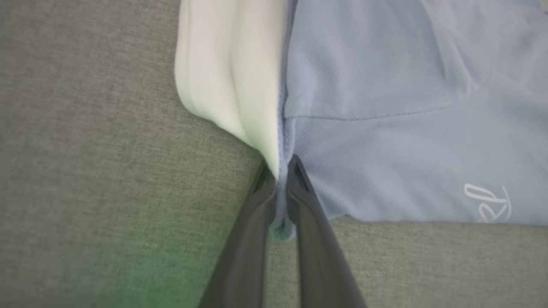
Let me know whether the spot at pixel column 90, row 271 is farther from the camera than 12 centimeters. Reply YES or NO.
NO

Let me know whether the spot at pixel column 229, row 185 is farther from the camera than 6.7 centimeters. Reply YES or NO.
YES

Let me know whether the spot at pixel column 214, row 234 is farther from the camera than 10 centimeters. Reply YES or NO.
NO

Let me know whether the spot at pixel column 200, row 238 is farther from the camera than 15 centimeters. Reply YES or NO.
NO

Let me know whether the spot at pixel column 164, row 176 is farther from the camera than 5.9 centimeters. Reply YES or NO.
YES

